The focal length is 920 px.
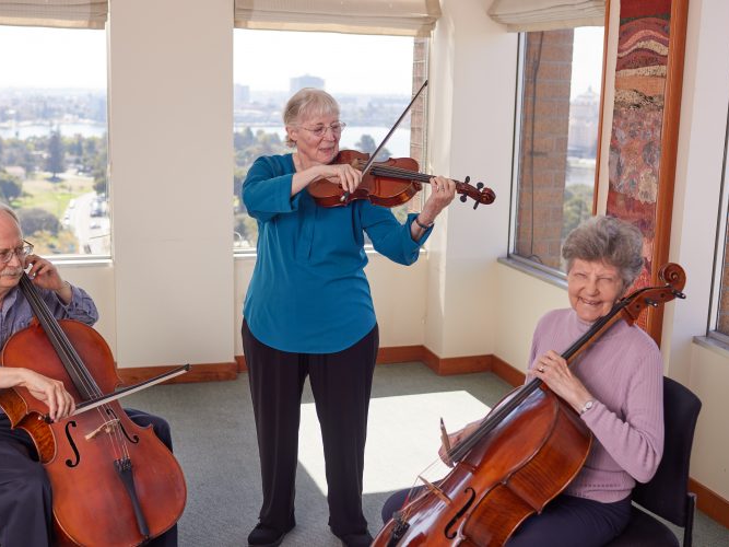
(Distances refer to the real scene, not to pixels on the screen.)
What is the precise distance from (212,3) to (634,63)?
2.03 meters

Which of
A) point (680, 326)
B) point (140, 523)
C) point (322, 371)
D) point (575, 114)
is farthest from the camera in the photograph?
point (575, 114)

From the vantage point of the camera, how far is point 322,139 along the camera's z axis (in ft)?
8.74

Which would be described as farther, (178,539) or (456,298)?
(456,298)

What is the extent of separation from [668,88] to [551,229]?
144 centimetres

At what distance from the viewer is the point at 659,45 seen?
10.8ft

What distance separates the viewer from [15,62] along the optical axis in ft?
14.5

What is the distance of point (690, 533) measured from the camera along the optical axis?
217 centimetres

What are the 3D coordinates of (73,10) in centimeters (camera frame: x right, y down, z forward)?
(-135, -122, 425)

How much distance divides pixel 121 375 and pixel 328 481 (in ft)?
6.28

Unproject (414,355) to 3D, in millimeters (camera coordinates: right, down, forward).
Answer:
(278, 451, 5117)

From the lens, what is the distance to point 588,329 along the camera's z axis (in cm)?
218

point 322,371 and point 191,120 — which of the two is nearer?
point 322,371

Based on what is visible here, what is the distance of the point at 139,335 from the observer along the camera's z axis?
456 centimetres

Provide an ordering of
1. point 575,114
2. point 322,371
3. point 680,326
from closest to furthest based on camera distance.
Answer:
point 322,371 < point 680,326 < point 575,114

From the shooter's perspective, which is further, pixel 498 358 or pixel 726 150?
pixel 498 358

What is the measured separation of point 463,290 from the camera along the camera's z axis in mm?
4849

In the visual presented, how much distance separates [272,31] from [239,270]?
1.23m

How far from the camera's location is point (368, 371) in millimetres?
2851

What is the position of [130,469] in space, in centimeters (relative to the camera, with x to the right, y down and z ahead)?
(-57, 48, 223)

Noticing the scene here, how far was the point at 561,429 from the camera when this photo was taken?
2014 millimetres

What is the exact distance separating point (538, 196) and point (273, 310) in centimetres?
228

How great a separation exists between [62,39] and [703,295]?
10.3ft
